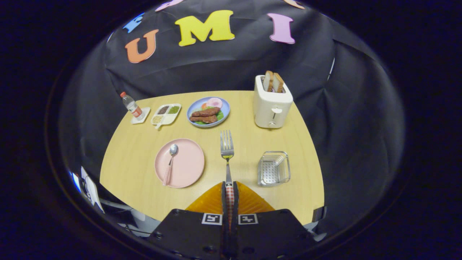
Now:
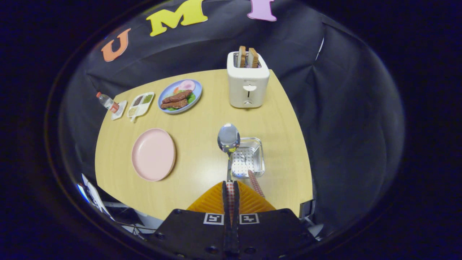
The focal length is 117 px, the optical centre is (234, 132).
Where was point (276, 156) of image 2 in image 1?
[294, 169]
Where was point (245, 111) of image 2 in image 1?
[268, 131]
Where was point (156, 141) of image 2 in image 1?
[185, 151]
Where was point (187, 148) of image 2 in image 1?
[216, 160]
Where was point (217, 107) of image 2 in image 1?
[244, 125]
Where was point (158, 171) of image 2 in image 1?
[184, 179]
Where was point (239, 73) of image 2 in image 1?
[268, 97]
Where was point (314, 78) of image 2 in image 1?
[325, 100]
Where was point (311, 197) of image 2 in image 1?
[323, 203]
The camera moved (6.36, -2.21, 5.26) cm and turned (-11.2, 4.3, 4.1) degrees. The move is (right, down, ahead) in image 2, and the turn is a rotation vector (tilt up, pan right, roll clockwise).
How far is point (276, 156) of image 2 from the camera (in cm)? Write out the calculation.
Same point in image 1: (294, 169)
Lens distortion: too large to triangulate
Depth ≈ 33.9 cm
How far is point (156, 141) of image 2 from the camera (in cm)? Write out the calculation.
Same point in image 1: (185, 151)
Lens distortion: too large to triangulate
Depth ≈ 35.8 cm
